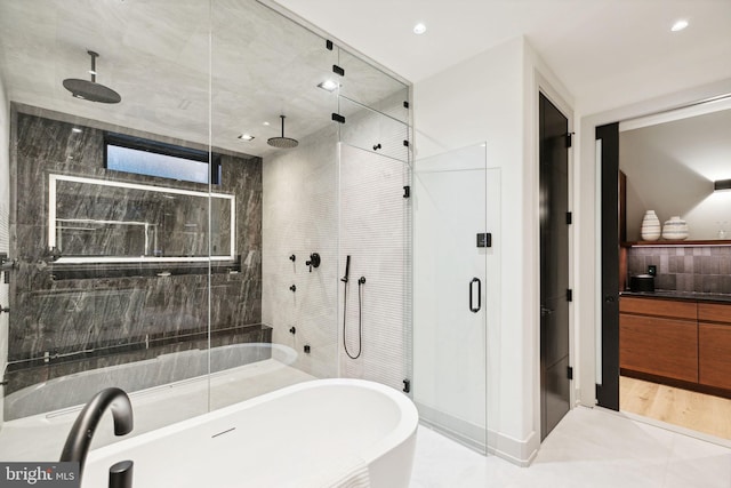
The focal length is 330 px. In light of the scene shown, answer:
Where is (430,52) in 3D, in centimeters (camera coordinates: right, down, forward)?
(49, -145, 249)

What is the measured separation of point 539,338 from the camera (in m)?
2.44

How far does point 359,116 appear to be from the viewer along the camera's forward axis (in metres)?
2.60

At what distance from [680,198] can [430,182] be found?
11.0 feet

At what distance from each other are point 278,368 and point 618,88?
3593 millimetres

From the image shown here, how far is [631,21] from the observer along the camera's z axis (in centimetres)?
210

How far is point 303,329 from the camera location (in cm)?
236

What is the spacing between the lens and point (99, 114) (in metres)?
1.53

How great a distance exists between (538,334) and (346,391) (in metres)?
1.45

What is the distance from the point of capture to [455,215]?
8.42 feet

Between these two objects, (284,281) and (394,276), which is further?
(394,276)

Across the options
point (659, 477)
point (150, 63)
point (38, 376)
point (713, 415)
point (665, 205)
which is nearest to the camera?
point (38, 376)

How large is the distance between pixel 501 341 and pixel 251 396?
1717 mm

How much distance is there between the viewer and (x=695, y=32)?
86.8 inches

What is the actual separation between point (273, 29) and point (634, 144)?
4230 mm

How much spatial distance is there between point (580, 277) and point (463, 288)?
55.4 inches

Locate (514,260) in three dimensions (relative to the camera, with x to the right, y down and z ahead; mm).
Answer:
(1032, 111, 2285)

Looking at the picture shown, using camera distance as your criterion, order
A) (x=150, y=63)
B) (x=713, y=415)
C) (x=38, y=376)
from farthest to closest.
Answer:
(x=713, y=415)
(x=150, y=63)
(x=38, y=376)

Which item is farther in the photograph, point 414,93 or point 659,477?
point 414,93

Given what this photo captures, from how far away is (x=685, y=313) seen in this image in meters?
3.28

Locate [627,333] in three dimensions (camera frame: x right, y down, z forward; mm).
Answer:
(2897, 985, 3648)

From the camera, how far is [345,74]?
2.51m

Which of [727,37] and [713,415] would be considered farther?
[713,415]
